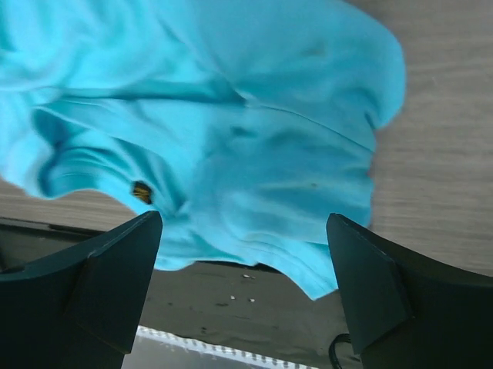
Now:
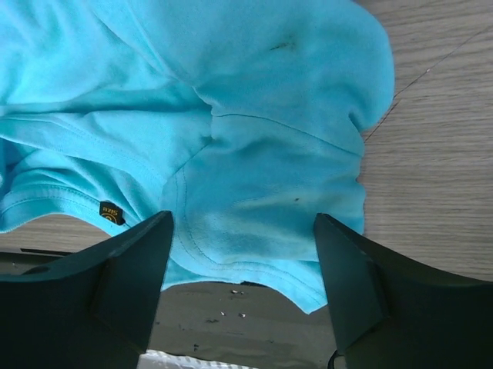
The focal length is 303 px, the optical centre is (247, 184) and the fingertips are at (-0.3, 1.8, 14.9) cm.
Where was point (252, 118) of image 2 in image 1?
[281, 112]
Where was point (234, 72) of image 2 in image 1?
[268, 71]
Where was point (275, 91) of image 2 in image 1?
[302, 90]
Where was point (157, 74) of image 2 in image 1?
[201, 69]
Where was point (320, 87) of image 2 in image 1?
[341, 88]
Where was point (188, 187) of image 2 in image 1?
[217, 171]
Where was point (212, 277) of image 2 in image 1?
[230, 255]
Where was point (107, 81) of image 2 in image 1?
[157, 72]
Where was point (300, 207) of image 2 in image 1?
[316, 191]
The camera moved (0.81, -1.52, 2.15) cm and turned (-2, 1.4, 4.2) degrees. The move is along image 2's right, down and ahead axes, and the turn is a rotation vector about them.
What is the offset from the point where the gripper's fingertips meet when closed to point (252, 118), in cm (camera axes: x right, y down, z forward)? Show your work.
In image 1: (281, 112)
Lens distortion: small
With the camera's turn undone = (281, 112) rotated by (2, -1.4, -4.2) degrees = (268, 99)
Disparity in y = 99 − 118 = -19 px
Pixels from centre = 99 − 184 = -85 px
Depth = (focal length × move down − pixels from centre × move ahead) / disparity = (303 × (-1.52) − (-85) × 2.15) / (-19) = (-460.56 − (-182.75)) / (-19) = -277.81 / (-19) = 14.6 cm
Right of the camera = (x − centre x) × depth / focal length = (252 − 247) × 14.6 / 303 = 0.2 cm
Down from the camera = (y − centre y) × depth / focal length = (118 − 184) × 14.6 / 303 = -3.2 cm
From the fingertips = (right, down, depth) − fingertips = (0.2, -3.2, 14.6) − (-0.3, 1.8, 14.9) = (0.5, -5.0, -0.3) cm
Between the fingers? no
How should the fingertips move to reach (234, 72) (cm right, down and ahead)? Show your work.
In image 1: (268, 71)
Lens distortion: small
With the camera's turn undone = (268, 71) rotated by (2, -1.4, -4.2) degrees = (252, 58)
Disparity in x = 252 − 234 = 18 px
Pixels from centre = 252 − 247 = 5 px
Depth = (focal length × move right − pixels from centre × move ahead) / disparity = (303 × 0.81 − 5 × 2.15) / 18 = (245.43 − 10.75) / 18 = 234.68 / 18 = 13.0 cm
Right of the camera = (x − centre x) × depth / focal length = (234 − 247) × 13.0 / 303 = -0.6 cm
Down from the camera = (y − centre y) × depth / focal length = (72 − 184) × 13.0 / 303 = -4.8 cm
From the fingertips = (right, down, depth) − fingertips = (-0.6, -4.8, 13.0) − (-0.3, 1.8, 14.9) = (-0.3, -6.6, -1.9) cm
Between the fingers? no
